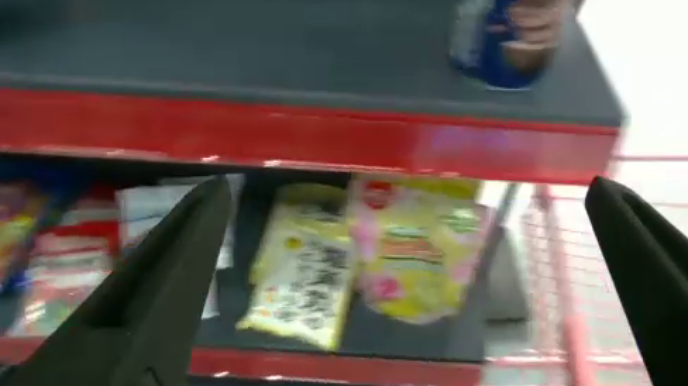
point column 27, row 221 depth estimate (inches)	28.7
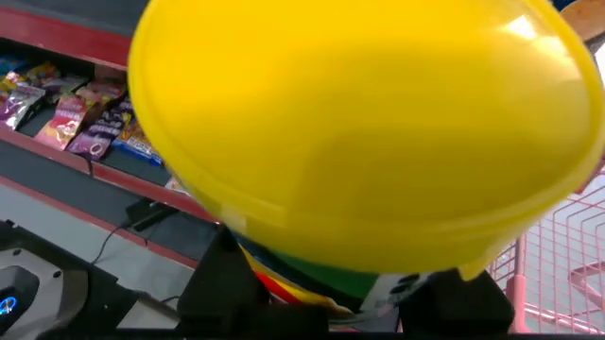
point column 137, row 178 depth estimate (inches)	30.0
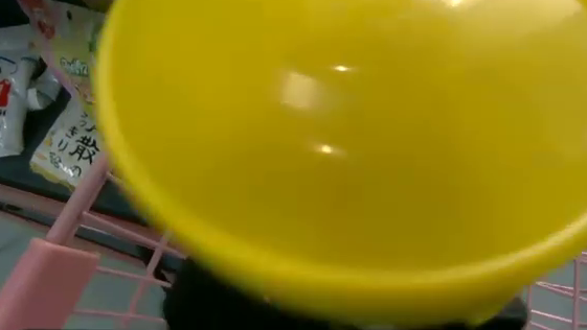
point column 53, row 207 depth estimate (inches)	18.4
